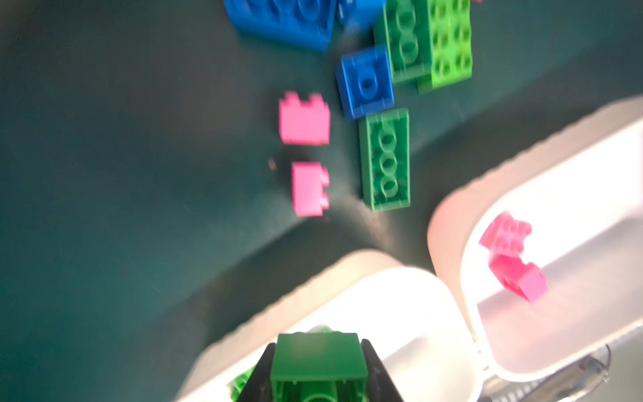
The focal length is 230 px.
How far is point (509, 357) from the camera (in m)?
0.199
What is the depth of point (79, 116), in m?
0.153
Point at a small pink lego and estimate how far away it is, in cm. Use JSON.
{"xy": [304, 118], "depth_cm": 14.5}
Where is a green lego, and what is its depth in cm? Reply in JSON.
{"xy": [385, 127], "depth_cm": 16.4}
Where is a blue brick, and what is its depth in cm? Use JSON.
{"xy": [365, 84], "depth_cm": 15.8}
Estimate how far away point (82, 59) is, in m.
0.146
